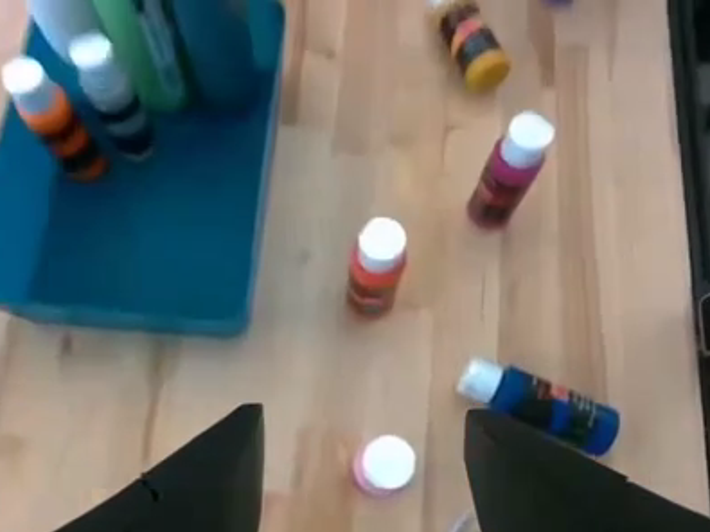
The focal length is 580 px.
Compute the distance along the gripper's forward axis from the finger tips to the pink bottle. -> 154 millimeters
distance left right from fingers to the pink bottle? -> Right: 27 millimeters
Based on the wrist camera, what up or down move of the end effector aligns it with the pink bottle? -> Down: 109 millimeters
